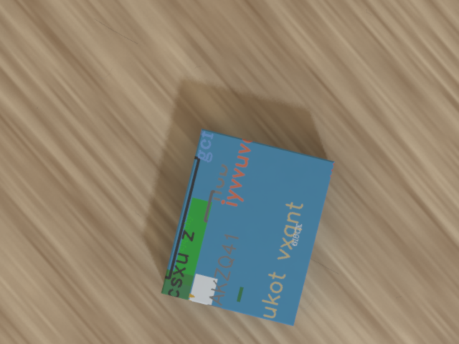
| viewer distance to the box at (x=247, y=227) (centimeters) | 41.0 |
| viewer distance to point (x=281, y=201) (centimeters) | 40.9 |
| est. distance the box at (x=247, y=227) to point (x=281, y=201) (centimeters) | 2.2 |
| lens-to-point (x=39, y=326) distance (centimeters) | 43.6 |
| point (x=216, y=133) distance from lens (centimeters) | 40.9 |
